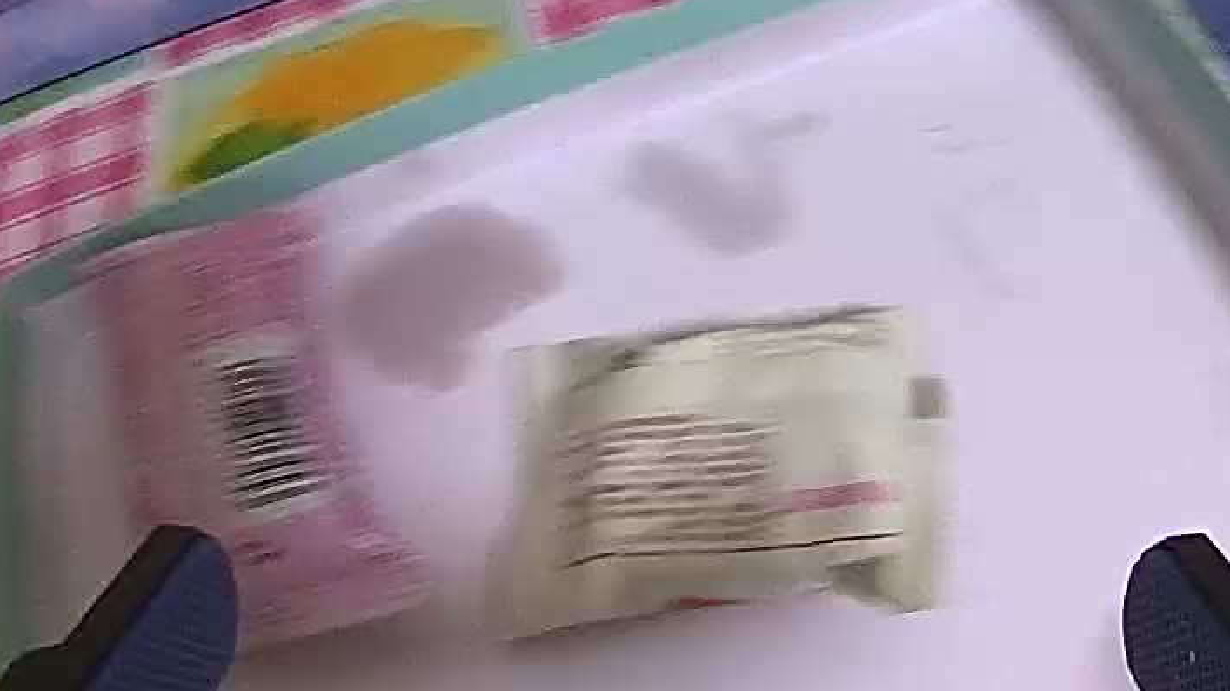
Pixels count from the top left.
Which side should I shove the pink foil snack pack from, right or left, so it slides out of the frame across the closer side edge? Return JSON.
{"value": "right"}
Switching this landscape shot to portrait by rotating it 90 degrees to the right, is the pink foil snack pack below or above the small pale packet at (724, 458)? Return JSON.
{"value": "above"}
